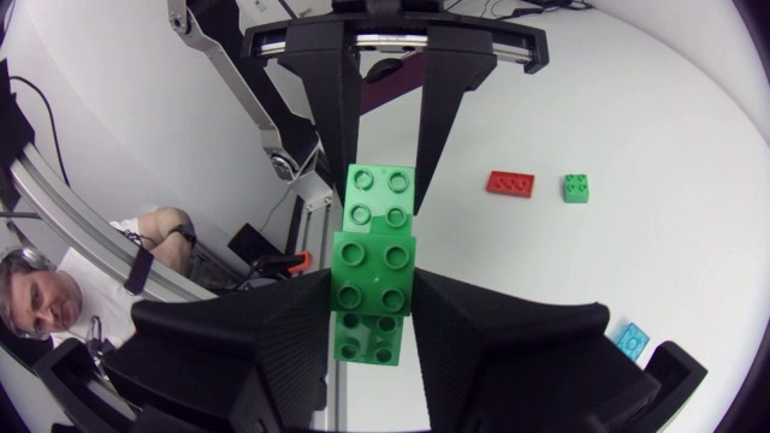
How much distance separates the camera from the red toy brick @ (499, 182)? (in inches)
13.5 inches
